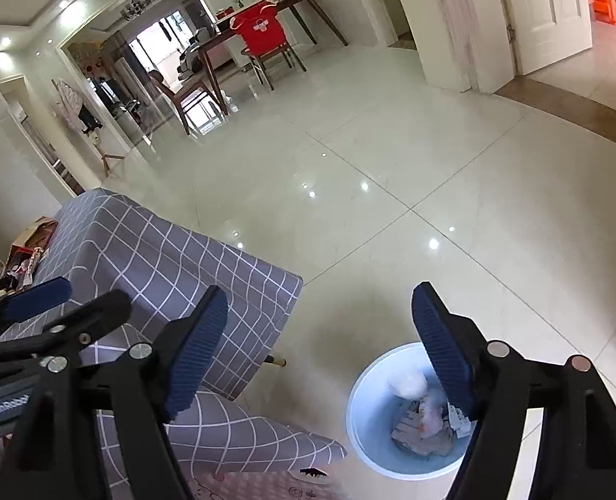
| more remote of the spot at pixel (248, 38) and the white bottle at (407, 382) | The spot at pixel (248, 38). |
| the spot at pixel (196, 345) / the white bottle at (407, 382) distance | 61.2 cm. |
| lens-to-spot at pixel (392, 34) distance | 214.4 cm. |
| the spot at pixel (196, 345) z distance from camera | 9.4 cm. |
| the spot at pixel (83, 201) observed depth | 38.8 cm. |
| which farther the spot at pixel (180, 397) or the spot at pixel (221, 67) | The spot at pixel (221, 67). |
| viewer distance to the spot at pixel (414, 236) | 97.1 cm. |
